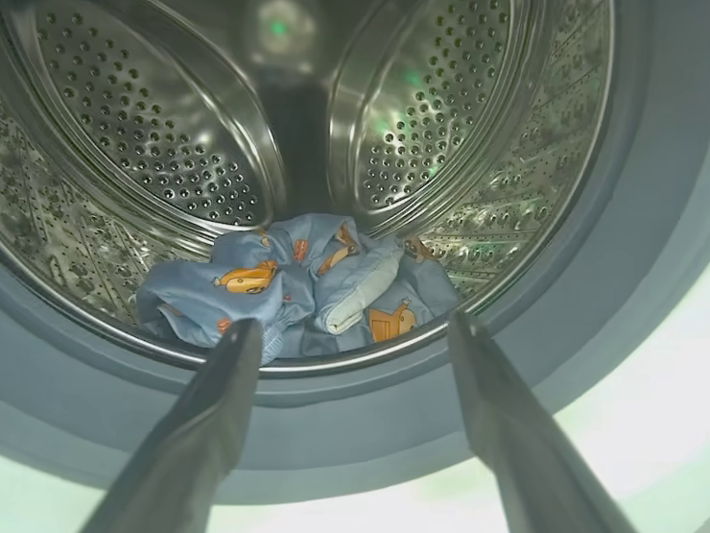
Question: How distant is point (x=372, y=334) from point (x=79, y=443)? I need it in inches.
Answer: 7.2

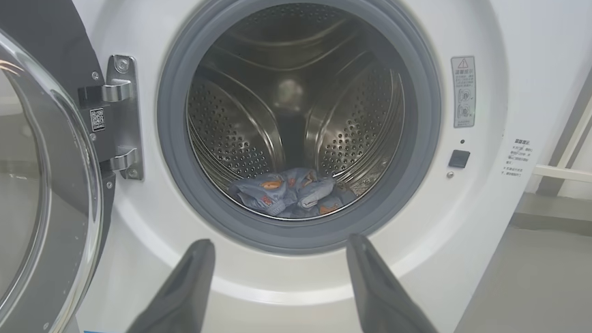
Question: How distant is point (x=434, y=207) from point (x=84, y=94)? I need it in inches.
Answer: 16.4

